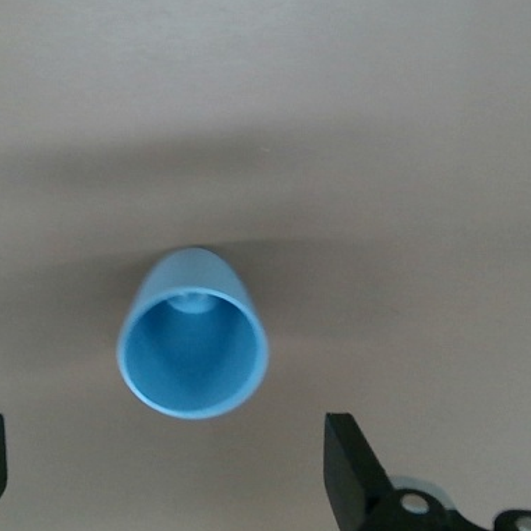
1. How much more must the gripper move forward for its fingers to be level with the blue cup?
Around 0.189 metres to go.
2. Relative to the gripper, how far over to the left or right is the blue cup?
Something like 0.004 metres to the right.
